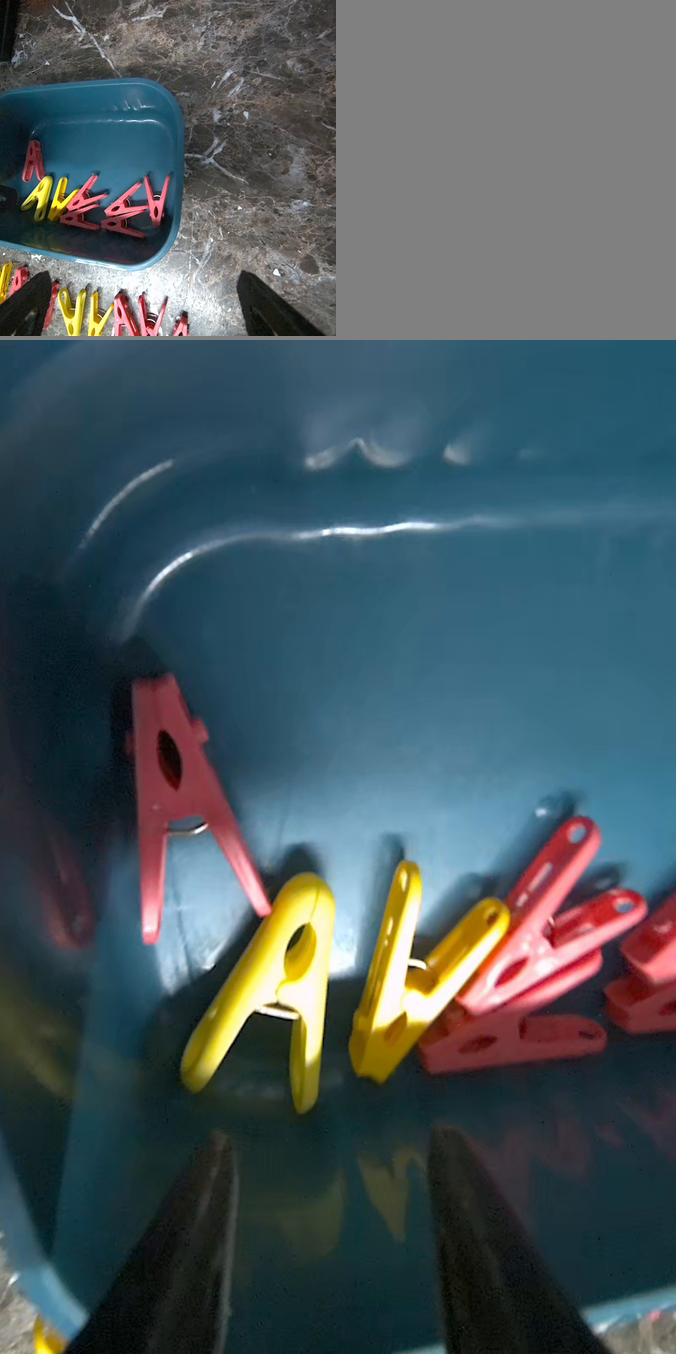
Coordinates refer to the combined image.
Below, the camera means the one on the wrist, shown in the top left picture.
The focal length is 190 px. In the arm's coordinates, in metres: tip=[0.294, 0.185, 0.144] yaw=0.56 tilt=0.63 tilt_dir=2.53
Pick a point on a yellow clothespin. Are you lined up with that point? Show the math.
Yellow clothespin: at (38, 200)
Going straight down, the gripper lands at: (165, 246)
Gap right in the picture: about -0.182 m
Gap up in the picture: about 0.033 m
Picture right, in the arm's axes = (cos(yaw), sin(yaw)) = (cos(0.56), sin(0.56)) = (0.847, 0.531)
Picture up, in the arm's axes = (-sin(yaw), cos(yaw)) = (-0.531, 0.847)
Move = gap right * picture right + gap up * picture up = -0.182 * (0.847, 0.531) + 0.033 * (-0.531, 0.847) = (-0.172, -0.069) m
New position = tip + move = (0.294, 0.185) + (-0.172, -0.069) = (0.122, 0.116) m
Length of the move = sqrt((-0.172)^2 + (-0.069)^2) = 0.185 m
Lined up (within 0.02 m)? 0.185 >= 0.02, so no
